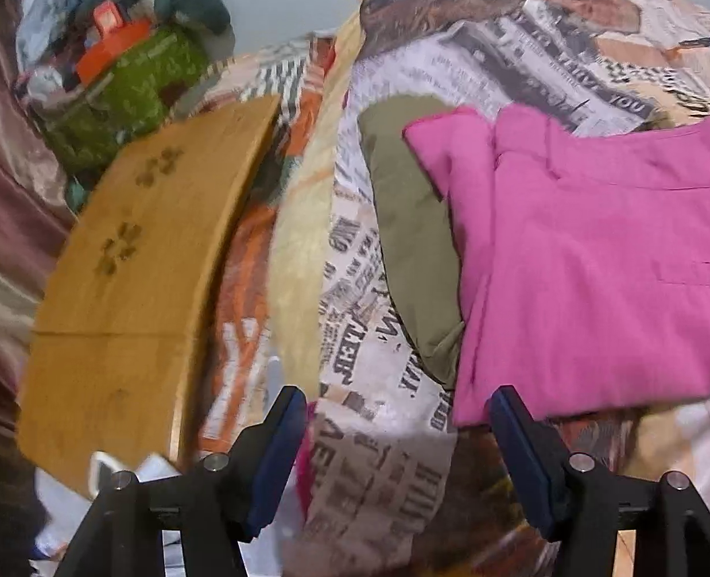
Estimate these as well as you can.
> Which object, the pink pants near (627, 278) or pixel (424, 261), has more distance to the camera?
pixel (424, 261)
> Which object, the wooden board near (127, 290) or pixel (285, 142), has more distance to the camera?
pixel (285, 142)
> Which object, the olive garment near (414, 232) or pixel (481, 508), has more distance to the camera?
the olive garment near (414, 232)
